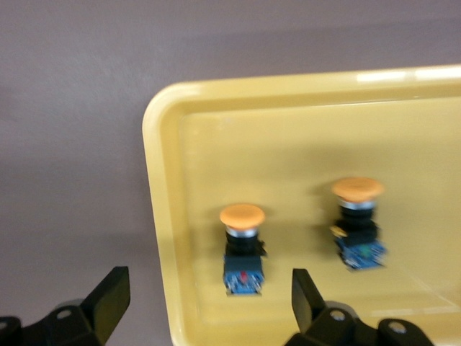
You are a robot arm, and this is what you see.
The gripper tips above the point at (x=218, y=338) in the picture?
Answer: Yes.
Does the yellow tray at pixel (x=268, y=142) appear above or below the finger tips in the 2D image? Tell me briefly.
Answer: In the 2D image, the yellow tray at pixel (x=268, y=142) is above the finger tips.
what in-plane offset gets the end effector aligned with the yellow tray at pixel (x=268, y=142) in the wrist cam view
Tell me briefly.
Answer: 4.4 cm right and 7.8 cm up, then it's aligned.
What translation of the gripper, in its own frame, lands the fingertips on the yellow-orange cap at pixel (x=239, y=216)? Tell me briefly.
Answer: Estimate: 1.8 cm right, 1.3 cm up and 8.5 cm forward.
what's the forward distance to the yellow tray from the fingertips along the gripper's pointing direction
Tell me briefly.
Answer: Close to 9.5 cm.
